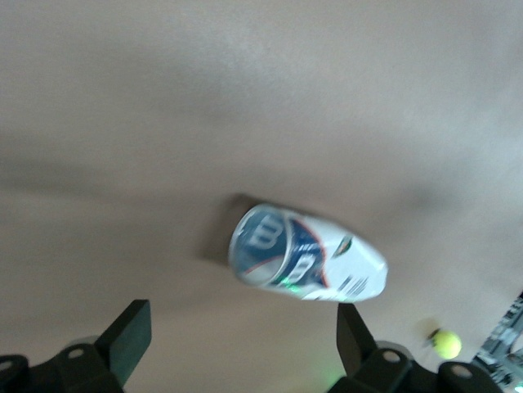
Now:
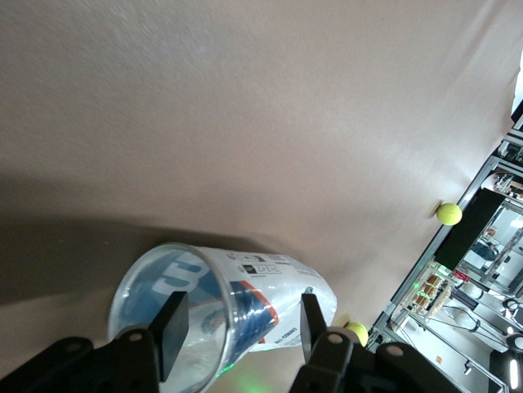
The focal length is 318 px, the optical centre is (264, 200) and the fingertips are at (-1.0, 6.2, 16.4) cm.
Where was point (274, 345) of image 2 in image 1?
[337, 293]
